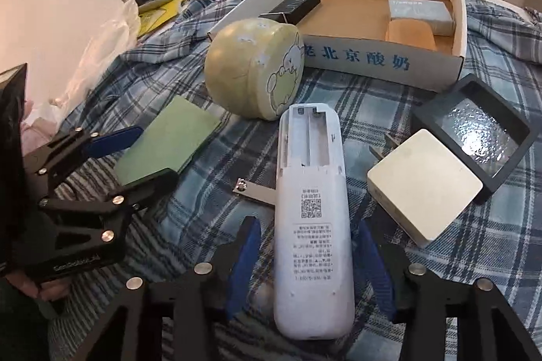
To bring the white remote control horizontally closer to the white plug adapter, is moving it leftward in the image the wrong way? Format: JSON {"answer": "yes"}
To shrink the gap between the white remote control and the white plug adapter, which way in the picture should the white remote control be slid, right or left? Format: JSON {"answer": "right"}
Is pulling the tan block at pixel (410,33) to the left in the photo a way to move it away from the nail clipper? Format: JSON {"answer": "no"}
If the arm drove the camera straight at either of the white remote control or the grey-white packet at pixel (420,12) at the same speed, which would leave more time to stop before impact? Format: JSON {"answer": "the grey-white packet"}
In the camera image, the tan block at pixel (410,33) is absent from which side of the nail clipper: left or right? Format: JSON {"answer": "left"}
